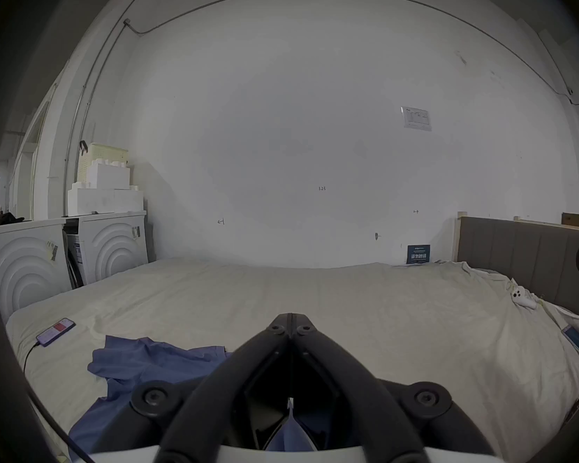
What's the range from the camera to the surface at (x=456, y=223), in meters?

Somewhere near 1.002 meters.

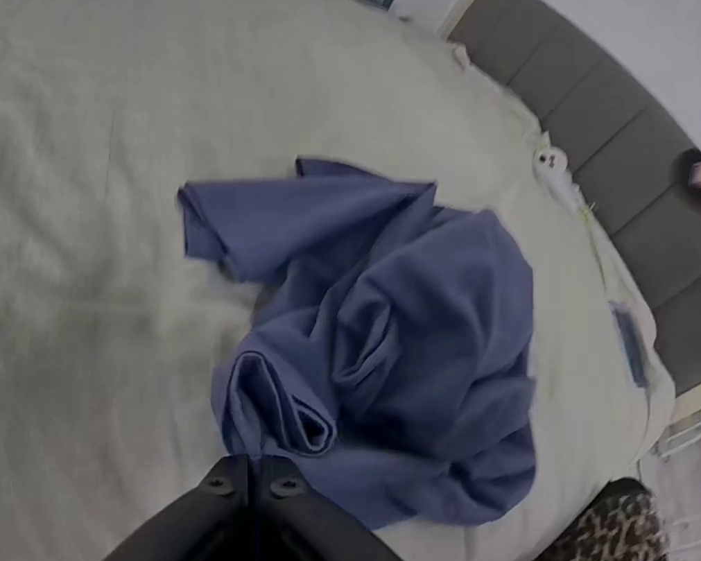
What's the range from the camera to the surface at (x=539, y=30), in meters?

Somewhere near 0.804 meters.

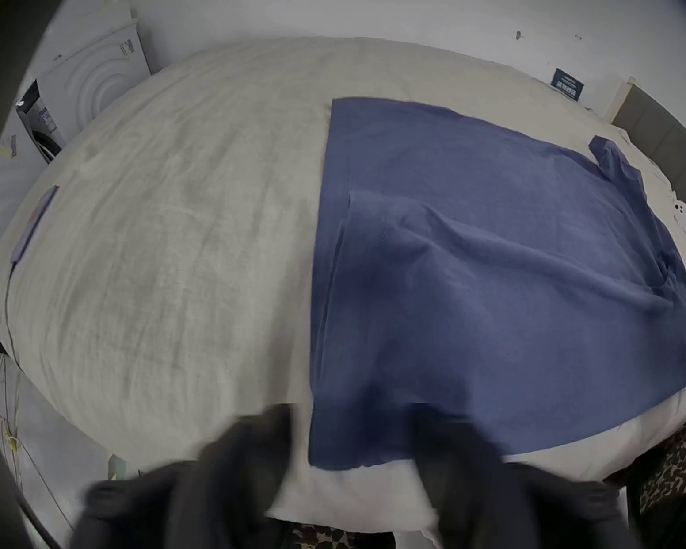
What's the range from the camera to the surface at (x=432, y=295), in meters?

Somewhere near 0.143 meters.

